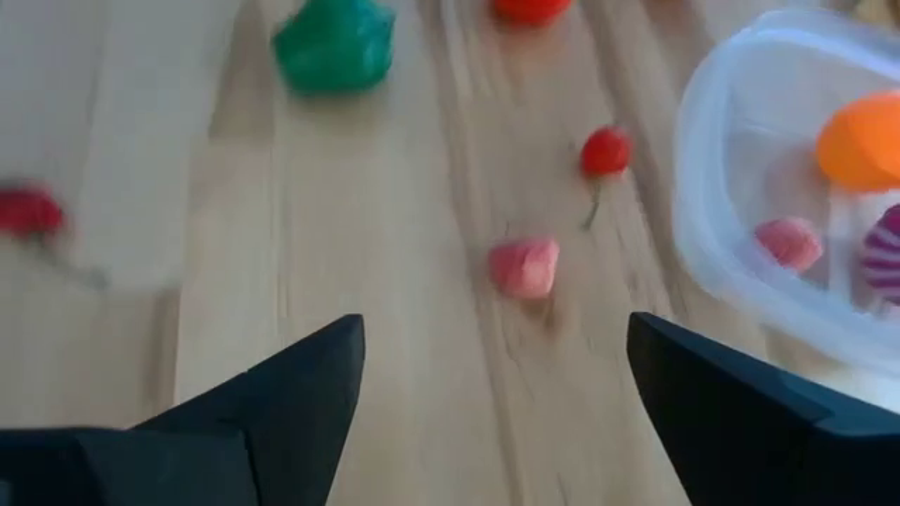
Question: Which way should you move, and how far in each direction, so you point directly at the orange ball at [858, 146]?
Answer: right: 0.205 meters and up: 0.026 meters

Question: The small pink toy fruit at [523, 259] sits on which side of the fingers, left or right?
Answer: right

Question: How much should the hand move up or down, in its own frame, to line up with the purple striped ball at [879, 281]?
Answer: down: 0.037 meters

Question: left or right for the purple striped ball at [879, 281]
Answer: right

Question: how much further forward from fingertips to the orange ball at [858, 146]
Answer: 0.153 meters

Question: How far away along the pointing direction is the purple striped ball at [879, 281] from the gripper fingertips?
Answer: 0.115 meters

